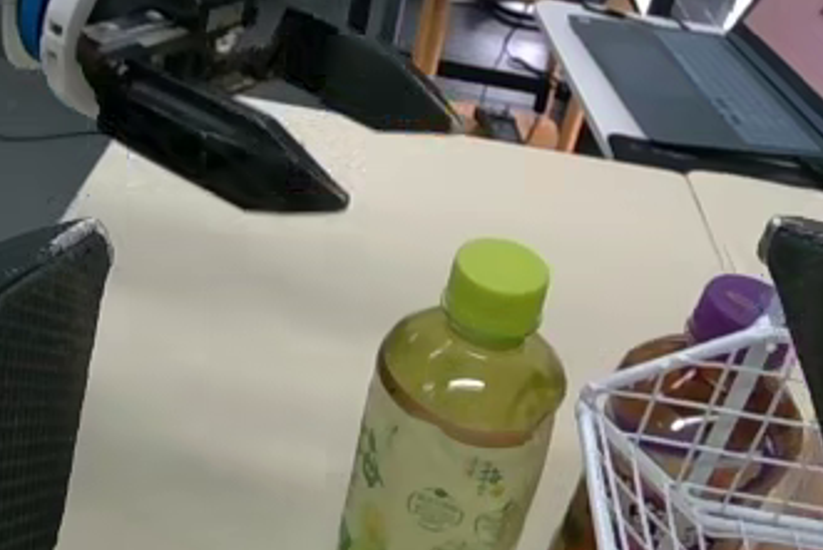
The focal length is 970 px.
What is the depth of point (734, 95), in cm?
112.0
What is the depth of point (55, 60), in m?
0.314
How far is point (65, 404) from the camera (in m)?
0.088
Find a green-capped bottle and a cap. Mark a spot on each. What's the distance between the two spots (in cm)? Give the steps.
Green-capped bottle: pixel (468, 384), depth ≈ 30.7 cm
Cap: pixel (496, 292), depth ≈ 30.2 cm
Difference in the image plane ≈ 3.1 cm
Depth difference = 30.7 − 30.2 = 0.5 cm
Distance = √(difference in the image plane² + depth difference²) = √(3.1² + 0.5²) = 3.1 cm
